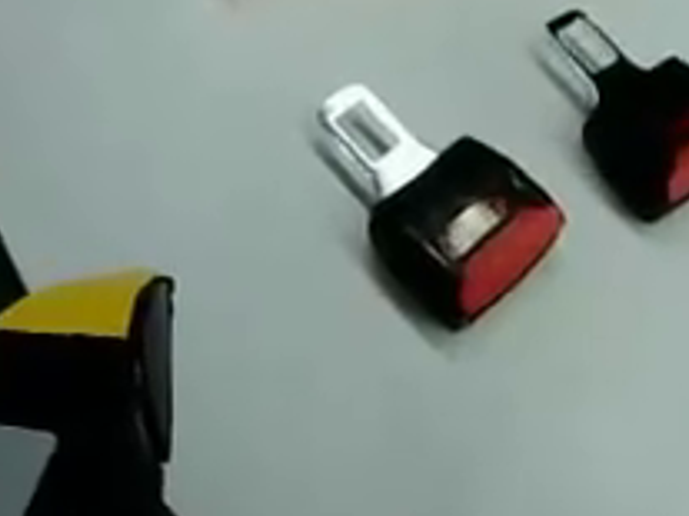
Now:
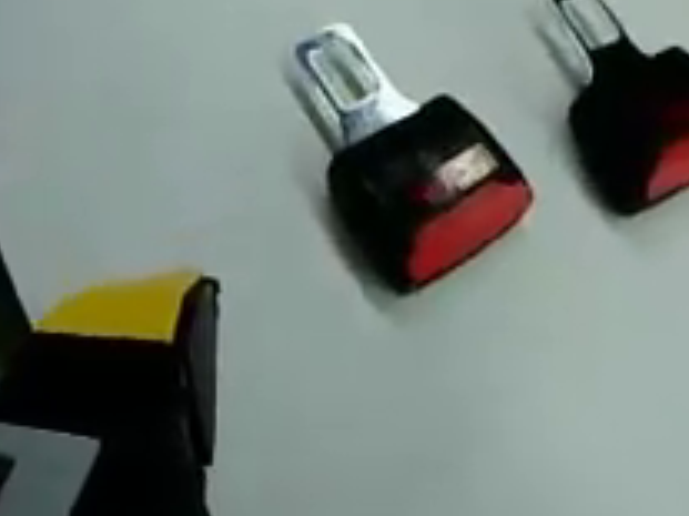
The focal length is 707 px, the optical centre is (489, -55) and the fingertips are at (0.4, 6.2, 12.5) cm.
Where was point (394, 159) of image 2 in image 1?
[430, 204]
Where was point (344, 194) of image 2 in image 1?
[386, 244]
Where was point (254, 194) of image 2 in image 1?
[299, 256]
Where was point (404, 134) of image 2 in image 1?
[435, 179]
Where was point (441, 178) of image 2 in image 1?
[476, 214]
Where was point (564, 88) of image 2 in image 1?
[573, 113]
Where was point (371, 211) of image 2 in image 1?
[415, 256]
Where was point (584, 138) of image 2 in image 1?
[599, 157]
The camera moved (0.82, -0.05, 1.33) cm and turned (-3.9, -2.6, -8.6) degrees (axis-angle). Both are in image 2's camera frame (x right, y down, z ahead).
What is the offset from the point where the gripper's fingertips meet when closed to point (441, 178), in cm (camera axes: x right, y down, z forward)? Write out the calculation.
Match in image 1: (476, 214)
Lens distortion: noticeable, but triangulation still works here
Without the rotation = (476, 214) rotated by (3.9, 2.6, 8.6) degrees = (472, 158)
Parallax in x = 472 - 441 = 31 px
Pixels from centre = 472 - 489 = -17 px
Depth = (focal length × move right - pixels from centre × move ahead) / parallax = (707 × 0.82 - (-17) × 1.33) / 31 = (579.74 - (-22.61)) / 31 = 602.35 / 31 = 19.4 cm
Right of the camera ≈ -1.4 cm
Down from the camera ≈ 6.7 cm
Offset = (right, down, depth) - fingertips = (-1.4, 6.7, 19.4) - (0.4, 6.2, 12.5) = (-1.8, 0.5, 6.9) cm
Between the fingers? no
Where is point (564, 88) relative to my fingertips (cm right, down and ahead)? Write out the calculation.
Match in image 1: (573, 113)
Lens distortion: small
Without the rotation = (573, 113) rotated by (3.9, 2.6, 8.6) degrees = (582, 77)
Parallax in x = 582 - 564 = 18 px
Pixels from centre = 582 - 489 = 93 px
Depth = (focal length × move right - pixels from centre × move ahead) / parallax = (707 × 0.82 - 93 × 1.33) / 18 = (579.74 - 123.69) / 18 = 456.05 / 18 = 25.3 cm
Right of the camera = (x - centre x) × depth / focal length = (564 - 489) × 25.3 / 707 = 2.7 cm
Down from the camera = (y - centre y) × depth / focal length = (88 - (-55)) × 25.3 / 707 = 5.1 cm
Offset = (right, down, depth) - fingertips = (2.7, 5.1, 25.3) - (0.4, 6.2, 12.5) = (2.3, -1.1, 12.8) cm
Between the fingers? no
